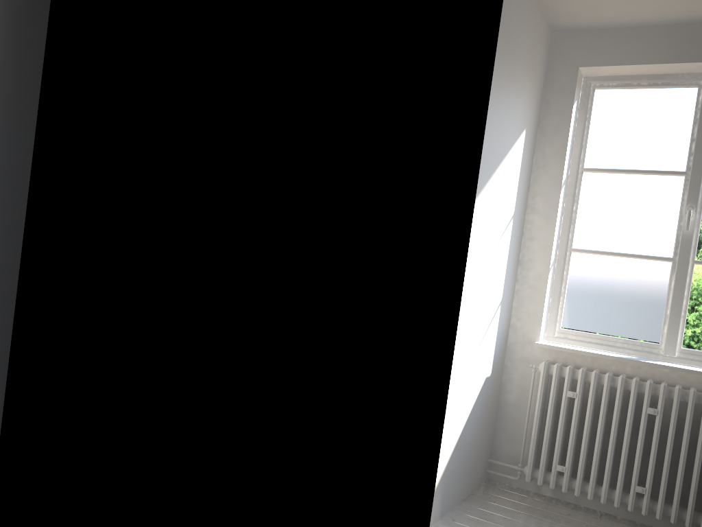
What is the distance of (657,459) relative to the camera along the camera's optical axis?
3.11m

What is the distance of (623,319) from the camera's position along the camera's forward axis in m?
3.38

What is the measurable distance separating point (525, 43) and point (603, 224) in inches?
43.8

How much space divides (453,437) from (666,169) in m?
1.88

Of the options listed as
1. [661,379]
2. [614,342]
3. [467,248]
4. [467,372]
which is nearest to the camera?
[467,248]

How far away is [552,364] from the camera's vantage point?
3.37m

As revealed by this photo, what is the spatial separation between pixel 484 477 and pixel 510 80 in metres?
2.14

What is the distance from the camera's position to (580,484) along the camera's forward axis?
314cm

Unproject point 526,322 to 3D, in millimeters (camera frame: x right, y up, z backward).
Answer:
(998, -198, -3447)

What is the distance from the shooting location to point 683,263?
3217 mm

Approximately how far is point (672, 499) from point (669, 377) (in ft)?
2.01

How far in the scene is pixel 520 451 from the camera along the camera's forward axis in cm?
344

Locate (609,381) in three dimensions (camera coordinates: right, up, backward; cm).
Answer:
(131, -48, -309)

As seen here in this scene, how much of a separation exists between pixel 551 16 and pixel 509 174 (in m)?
0.93

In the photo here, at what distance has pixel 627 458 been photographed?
3108 millimetres

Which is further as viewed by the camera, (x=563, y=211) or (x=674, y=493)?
(x=563, y=211)

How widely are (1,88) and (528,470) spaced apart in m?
3.09

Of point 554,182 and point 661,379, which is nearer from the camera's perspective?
point 661,379

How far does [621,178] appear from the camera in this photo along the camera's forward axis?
3410 millimetres

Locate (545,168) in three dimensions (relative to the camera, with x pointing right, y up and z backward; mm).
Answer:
(1096, 670, -3427)

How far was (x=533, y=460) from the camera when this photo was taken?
326cm

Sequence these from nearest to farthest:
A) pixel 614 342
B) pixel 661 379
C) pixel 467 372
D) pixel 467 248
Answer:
pixel 467 248 → pixel 467 372 → pixel 661 379 → pixel 614 342

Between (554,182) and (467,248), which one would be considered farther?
(554,182)
